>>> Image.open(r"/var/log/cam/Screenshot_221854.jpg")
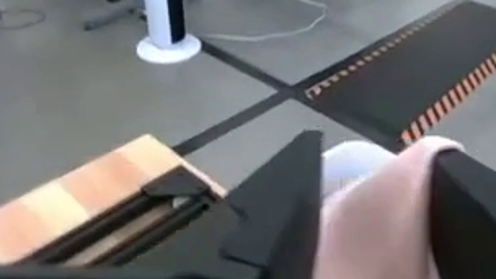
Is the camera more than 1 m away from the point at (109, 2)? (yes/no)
yes
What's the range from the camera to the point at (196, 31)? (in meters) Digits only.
2.5
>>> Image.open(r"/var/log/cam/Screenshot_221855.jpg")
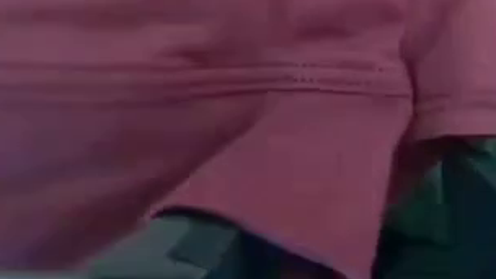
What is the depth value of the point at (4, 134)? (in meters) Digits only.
0.1
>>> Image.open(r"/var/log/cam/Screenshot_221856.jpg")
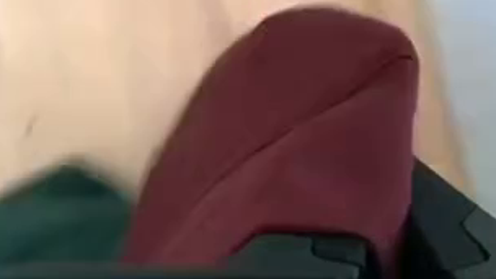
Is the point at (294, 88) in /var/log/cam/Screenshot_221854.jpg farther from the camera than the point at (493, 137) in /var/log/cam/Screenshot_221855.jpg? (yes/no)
yes
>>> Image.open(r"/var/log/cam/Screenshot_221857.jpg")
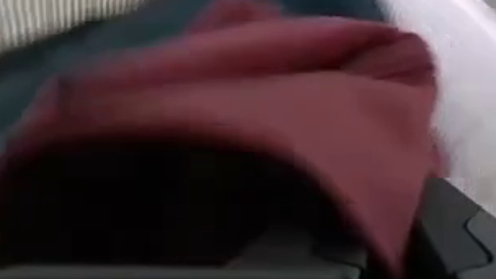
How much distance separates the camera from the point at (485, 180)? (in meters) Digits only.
0.3
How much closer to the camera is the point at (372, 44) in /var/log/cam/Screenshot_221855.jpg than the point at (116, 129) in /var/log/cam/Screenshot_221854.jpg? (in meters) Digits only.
1.8
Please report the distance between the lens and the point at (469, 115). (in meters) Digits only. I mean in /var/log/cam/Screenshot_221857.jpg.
0.3
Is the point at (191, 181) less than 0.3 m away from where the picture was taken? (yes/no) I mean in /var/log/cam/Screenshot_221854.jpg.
no
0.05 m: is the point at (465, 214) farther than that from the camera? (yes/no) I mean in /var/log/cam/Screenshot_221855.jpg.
yes
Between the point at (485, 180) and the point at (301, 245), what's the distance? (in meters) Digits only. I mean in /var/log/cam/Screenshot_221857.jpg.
0.2
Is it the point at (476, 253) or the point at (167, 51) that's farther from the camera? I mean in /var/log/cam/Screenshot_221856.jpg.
point at (167, 51)
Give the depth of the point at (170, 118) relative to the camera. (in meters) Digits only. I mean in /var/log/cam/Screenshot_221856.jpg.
0.3
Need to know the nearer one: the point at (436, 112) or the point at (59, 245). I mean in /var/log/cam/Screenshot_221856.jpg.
point at (59, 245)
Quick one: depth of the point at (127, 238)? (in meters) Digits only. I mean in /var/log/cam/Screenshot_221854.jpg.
0.6
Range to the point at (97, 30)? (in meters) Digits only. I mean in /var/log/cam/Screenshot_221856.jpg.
0.3
